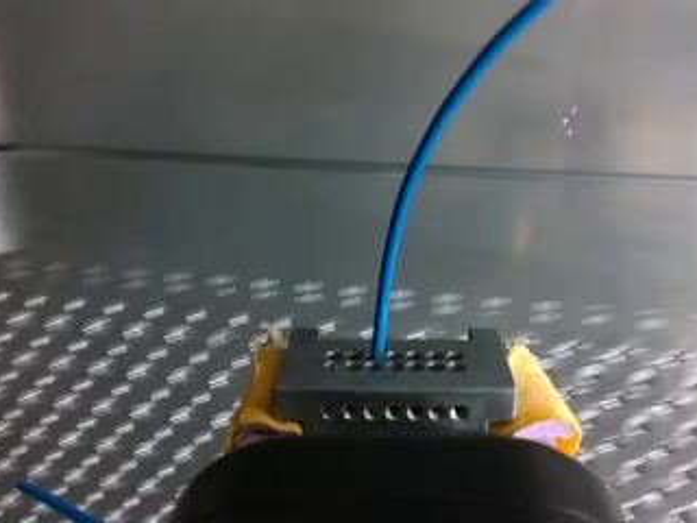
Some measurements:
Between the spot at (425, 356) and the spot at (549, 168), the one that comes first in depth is the spot at (425, 356).
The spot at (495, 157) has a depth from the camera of 9.9 inches.
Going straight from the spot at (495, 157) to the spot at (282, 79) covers 3.5 inches.
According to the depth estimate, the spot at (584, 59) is 9.4 inches from the camera.
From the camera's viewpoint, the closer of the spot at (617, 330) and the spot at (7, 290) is the spot at (617, 330).
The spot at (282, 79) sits 10.4 inches from the camera.
